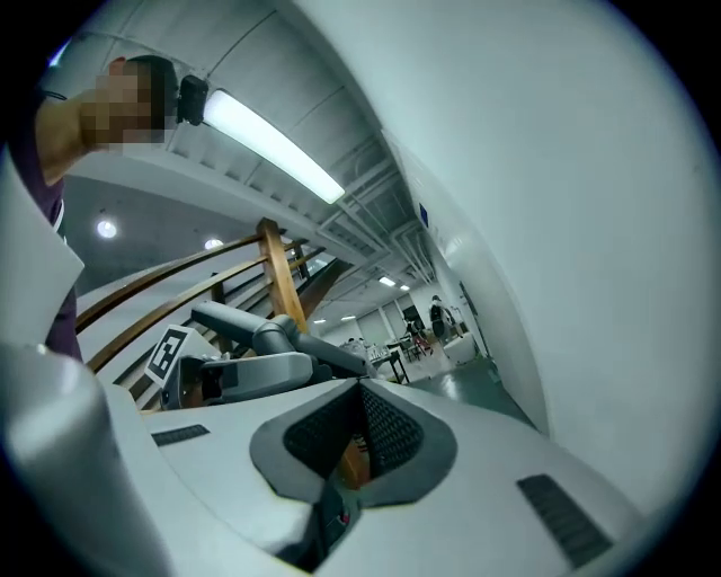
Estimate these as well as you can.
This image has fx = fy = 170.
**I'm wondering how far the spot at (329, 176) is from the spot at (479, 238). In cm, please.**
117 centimeters

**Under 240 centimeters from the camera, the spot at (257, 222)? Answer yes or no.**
yes

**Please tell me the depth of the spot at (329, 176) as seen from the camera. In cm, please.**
120 centimeters

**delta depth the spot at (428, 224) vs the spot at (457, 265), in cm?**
23 centimeters

